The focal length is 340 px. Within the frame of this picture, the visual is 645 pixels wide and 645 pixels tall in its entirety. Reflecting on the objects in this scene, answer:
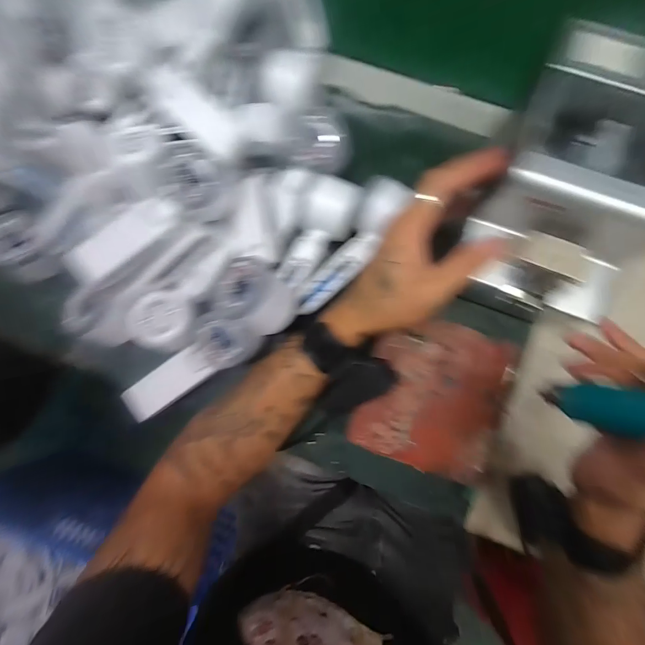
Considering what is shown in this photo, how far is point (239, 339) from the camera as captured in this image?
0.33m

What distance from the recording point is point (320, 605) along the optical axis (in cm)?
29.1

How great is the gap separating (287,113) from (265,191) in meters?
0.08

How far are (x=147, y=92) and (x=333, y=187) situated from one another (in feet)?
0.67

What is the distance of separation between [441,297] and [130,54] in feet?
1.17

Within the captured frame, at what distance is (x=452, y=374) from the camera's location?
32.5cm

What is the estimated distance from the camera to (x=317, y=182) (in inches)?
13.17

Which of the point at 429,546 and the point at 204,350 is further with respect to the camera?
the point at 429,546

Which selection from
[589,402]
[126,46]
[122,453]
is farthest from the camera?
[122,453]

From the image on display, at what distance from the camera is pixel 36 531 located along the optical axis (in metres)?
0.69

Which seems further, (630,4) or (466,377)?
(630,4)

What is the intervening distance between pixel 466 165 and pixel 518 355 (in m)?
0.21

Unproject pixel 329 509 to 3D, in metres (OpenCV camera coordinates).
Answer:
(0.010, 0.263, 0.475)

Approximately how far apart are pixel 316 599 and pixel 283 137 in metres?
0.43

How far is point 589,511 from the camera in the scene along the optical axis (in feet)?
0.86

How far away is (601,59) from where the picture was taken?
0.735 feet

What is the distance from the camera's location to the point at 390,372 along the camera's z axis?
331 millimetres

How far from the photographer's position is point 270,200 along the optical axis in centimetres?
35.3

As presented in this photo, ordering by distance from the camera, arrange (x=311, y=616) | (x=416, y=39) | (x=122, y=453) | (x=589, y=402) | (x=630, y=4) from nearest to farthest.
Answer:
(x=589, y=402) → (x=311, y=616) → (x=630, y=4) → (x=416, y=39) → (x=122, y=453)

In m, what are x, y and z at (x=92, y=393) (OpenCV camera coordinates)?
(-0.507, 0.156, 0.742)

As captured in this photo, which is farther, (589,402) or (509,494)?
(509,494)

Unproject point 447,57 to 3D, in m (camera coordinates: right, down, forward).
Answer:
(0.191, -0.406, 0.515)

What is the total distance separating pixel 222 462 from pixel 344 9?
64.4cm
